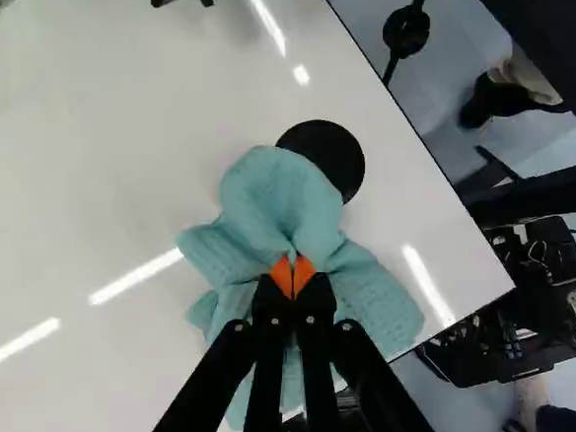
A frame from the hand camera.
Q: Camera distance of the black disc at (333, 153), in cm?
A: 22.6 centimetres
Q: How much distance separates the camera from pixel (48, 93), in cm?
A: 25.3 centimetres
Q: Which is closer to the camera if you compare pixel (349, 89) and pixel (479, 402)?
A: pixel (349, 89)
